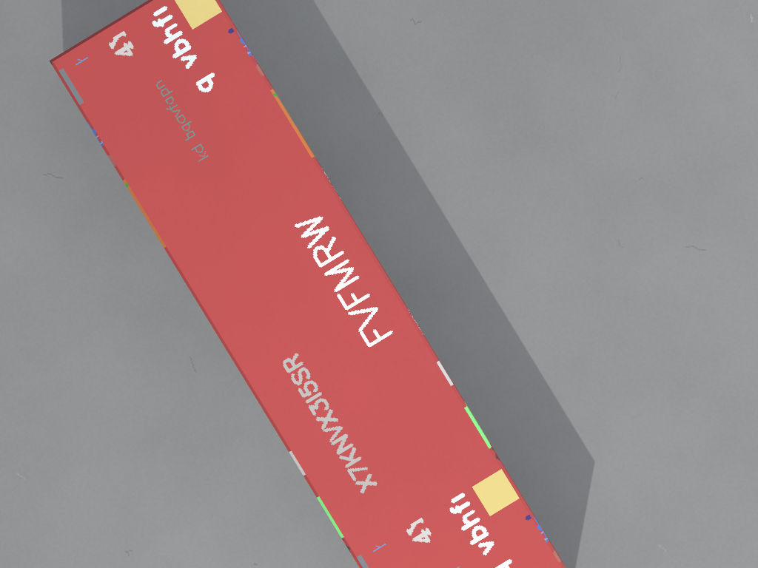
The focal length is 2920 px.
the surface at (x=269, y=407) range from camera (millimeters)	777
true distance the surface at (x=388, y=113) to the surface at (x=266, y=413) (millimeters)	95
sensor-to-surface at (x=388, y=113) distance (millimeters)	812
